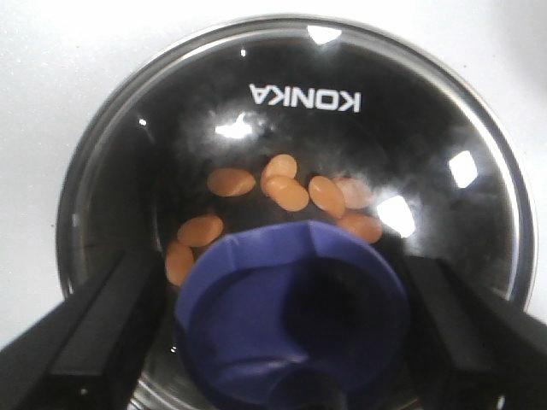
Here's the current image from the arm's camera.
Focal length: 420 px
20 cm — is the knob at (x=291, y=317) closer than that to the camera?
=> Yes
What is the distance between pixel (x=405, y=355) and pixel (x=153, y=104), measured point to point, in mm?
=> 130
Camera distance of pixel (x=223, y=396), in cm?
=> 9.3
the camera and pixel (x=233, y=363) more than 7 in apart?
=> No
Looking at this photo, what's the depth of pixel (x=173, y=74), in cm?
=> 16.7
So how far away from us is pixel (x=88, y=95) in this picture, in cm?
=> 23.6
